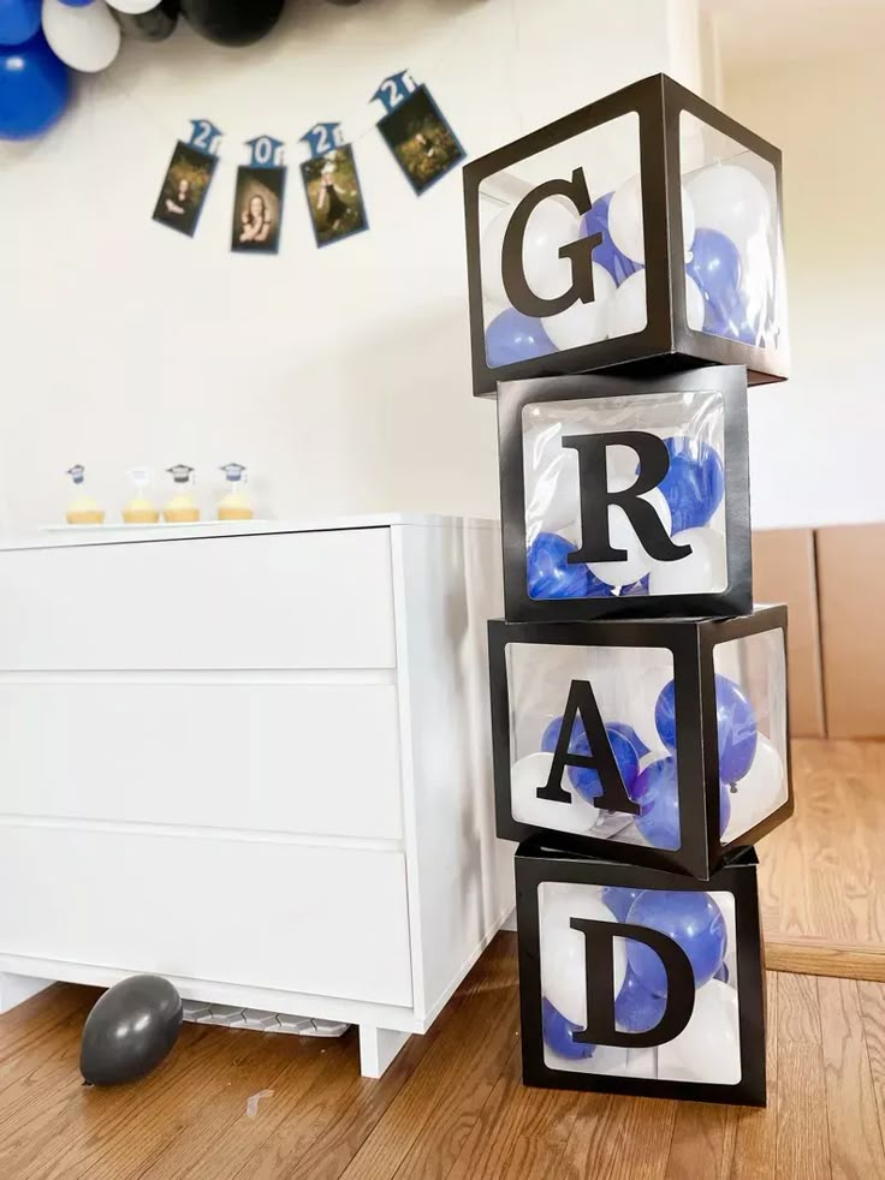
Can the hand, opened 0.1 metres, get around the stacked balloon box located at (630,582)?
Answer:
no
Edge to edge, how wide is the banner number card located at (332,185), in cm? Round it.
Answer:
About 9 centimetres across.
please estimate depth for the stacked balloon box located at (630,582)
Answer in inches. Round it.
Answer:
Close to 65 inches.
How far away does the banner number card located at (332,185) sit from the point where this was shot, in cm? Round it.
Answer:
About 226 centimetres from the camera.
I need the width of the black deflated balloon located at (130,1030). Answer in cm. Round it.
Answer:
That'd be about 11 centimetres.
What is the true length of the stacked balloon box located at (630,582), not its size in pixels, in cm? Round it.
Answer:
Approximately 119 centimetres.
